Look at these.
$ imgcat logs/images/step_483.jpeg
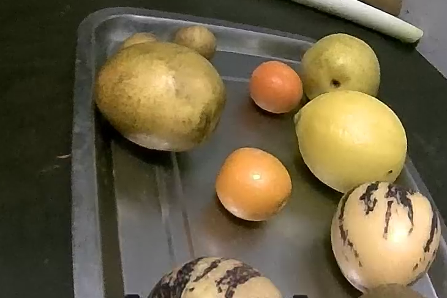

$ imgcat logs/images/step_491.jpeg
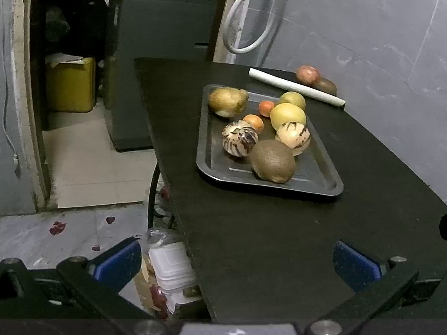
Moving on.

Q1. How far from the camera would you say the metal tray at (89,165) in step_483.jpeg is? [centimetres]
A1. 19.8 centimeters

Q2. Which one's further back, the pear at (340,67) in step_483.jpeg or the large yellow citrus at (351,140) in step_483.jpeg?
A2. the pear

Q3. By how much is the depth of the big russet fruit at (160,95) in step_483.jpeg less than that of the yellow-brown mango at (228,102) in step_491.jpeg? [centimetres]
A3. 28.6 centimeters

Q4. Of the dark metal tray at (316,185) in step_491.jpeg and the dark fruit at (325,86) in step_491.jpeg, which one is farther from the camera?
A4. the dark fruit

